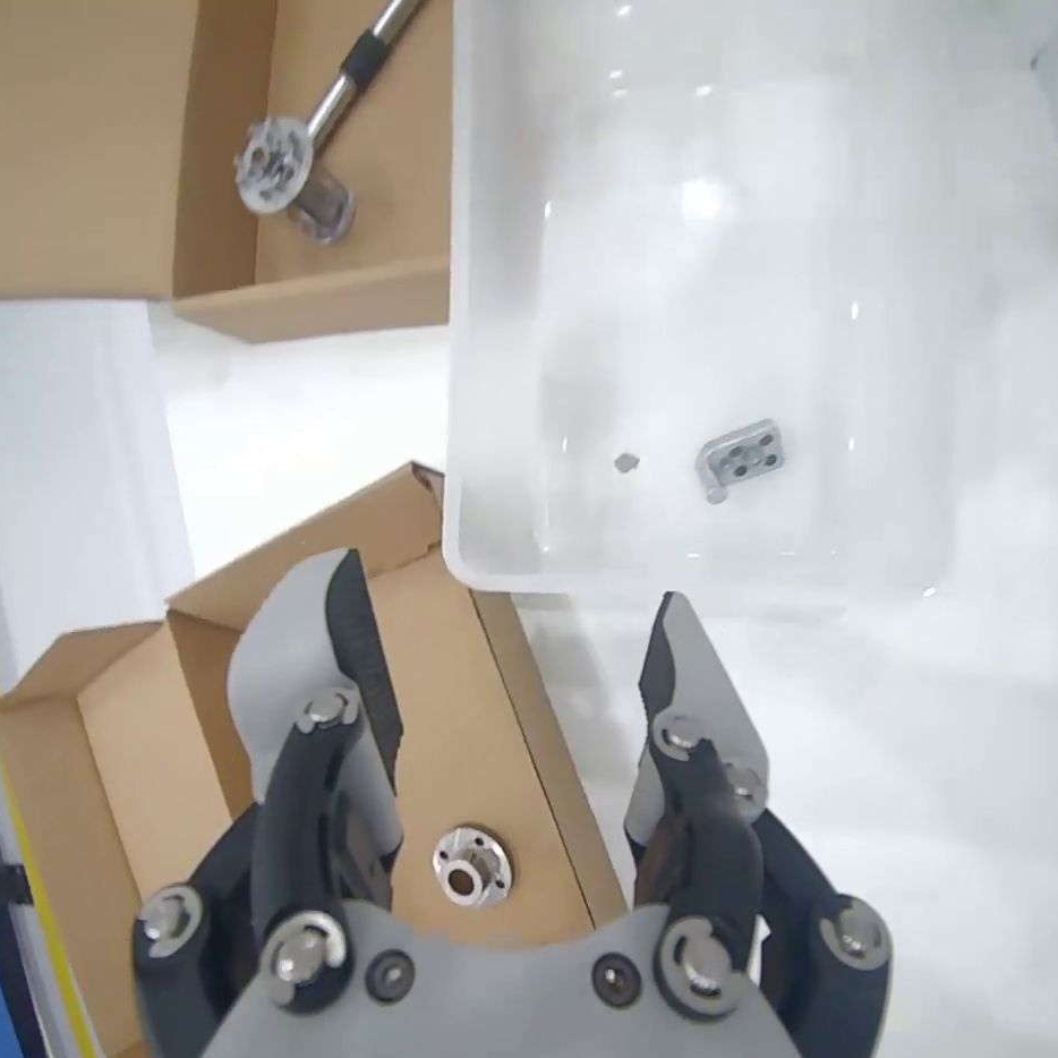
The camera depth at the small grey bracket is 280 mm.
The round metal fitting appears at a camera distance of 333 mm.
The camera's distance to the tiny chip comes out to 303 mm.
